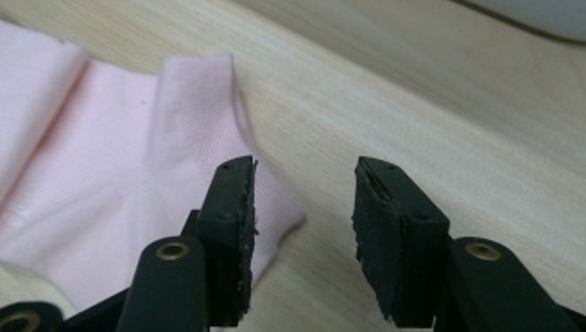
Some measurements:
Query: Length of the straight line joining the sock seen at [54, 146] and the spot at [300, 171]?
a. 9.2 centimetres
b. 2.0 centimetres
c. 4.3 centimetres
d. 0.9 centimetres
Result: a
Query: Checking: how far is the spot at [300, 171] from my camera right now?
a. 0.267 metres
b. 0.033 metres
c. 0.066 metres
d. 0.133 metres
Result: d
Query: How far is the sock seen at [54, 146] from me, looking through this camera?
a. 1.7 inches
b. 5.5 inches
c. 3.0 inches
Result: b
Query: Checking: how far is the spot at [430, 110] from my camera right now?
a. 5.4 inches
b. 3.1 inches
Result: a
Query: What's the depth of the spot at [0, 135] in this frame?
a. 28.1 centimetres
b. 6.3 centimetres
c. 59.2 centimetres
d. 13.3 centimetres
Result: d
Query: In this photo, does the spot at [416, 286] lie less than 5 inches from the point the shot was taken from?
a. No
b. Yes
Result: b
